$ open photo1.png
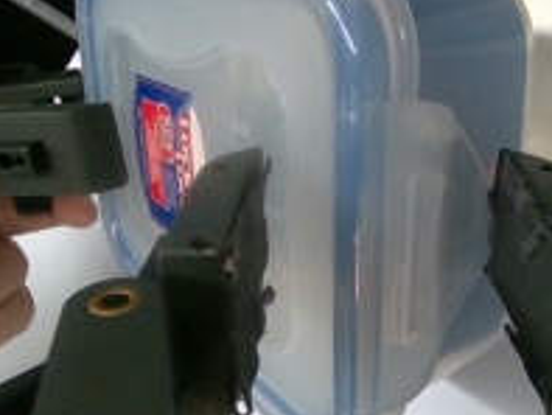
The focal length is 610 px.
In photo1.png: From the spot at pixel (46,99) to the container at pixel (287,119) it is 15 cm.
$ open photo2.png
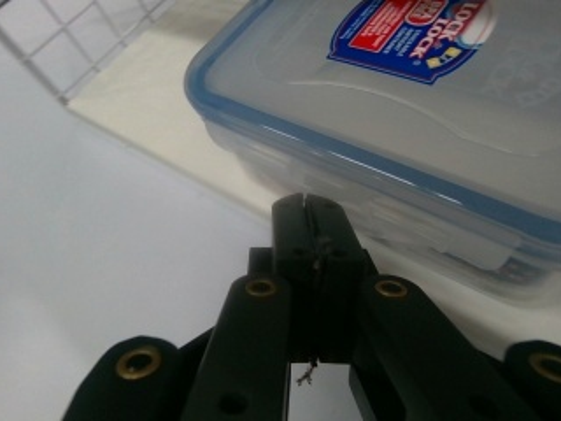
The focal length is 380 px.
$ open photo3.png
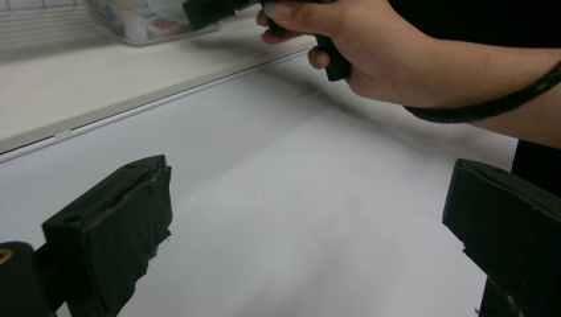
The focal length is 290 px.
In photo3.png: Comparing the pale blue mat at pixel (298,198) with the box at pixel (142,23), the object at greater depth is the box.
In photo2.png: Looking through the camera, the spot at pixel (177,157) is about 17 cm away.
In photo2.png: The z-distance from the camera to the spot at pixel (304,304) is 8 cm.
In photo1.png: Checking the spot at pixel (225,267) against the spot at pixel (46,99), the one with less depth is the spot at pixel (225,267).
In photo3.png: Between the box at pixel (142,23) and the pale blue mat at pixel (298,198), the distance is 20 cm.
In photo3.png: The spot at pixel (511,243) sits 7 cm from the camera.
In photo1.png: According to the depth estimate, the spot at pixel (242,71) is 10 cm from the camera.
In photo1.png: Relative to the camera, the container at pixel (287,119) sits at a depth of 9 cm.
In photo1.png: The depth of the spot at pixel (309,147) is 9 cm.
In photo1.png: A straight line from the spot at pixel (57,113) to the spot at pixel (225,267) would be 10 cm long.
